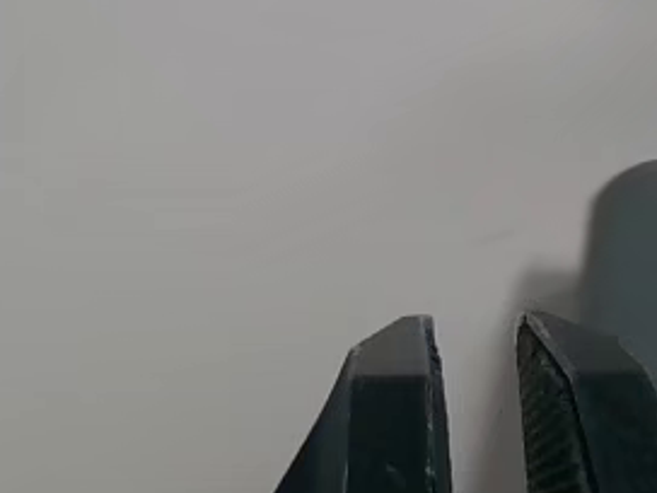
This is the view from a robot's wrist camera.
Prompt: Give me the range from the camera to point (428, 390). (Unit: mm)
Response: 78mm

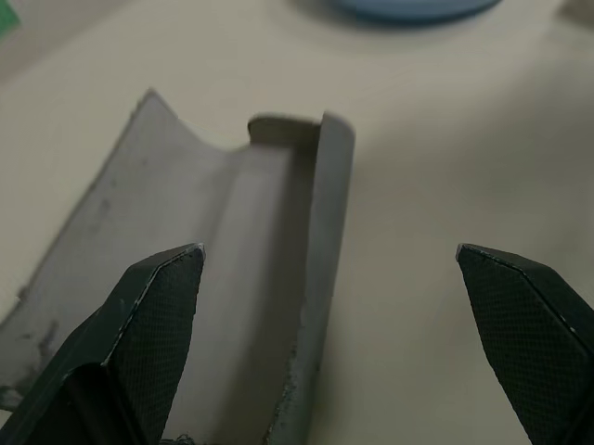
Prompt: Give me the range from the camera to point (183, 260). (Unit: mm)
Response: 88mm

